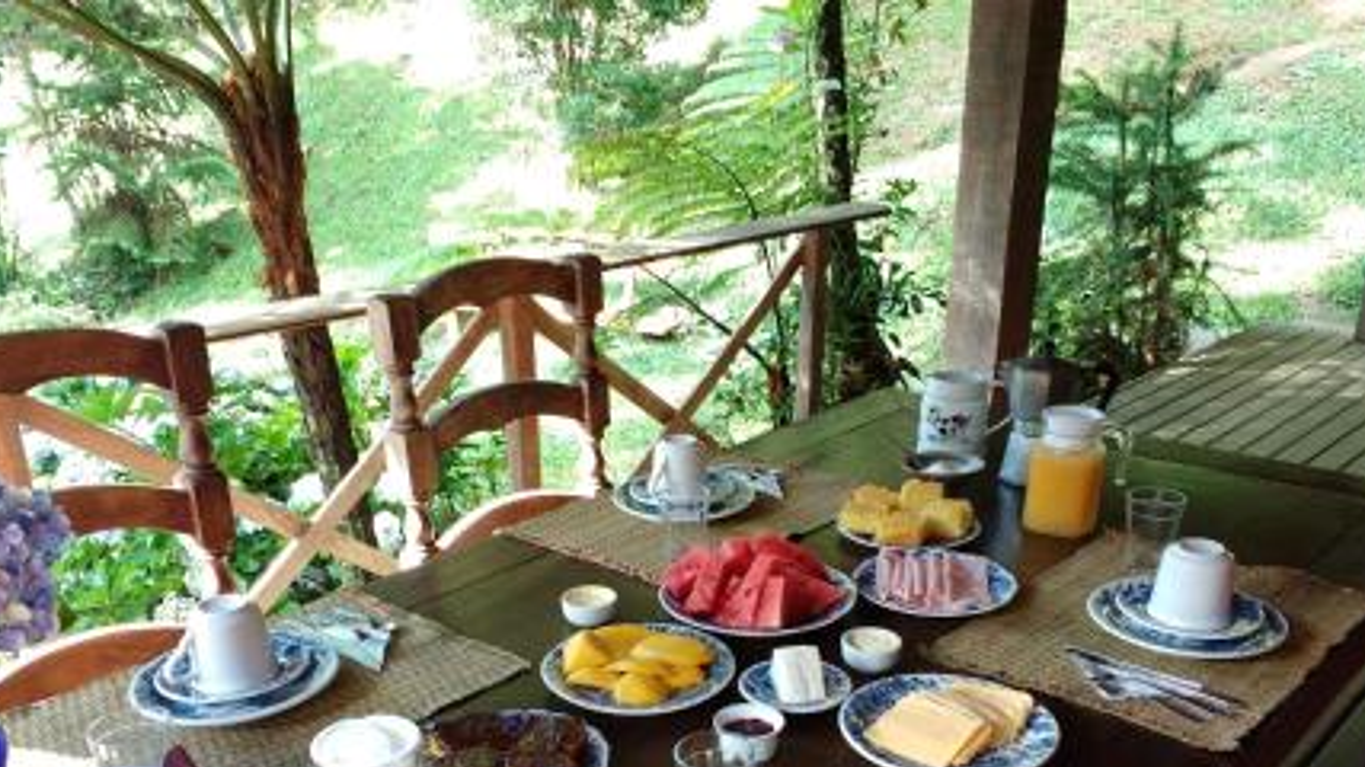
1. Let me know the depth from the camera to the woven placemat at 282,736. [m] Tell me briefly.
Roughly 1.44 m.
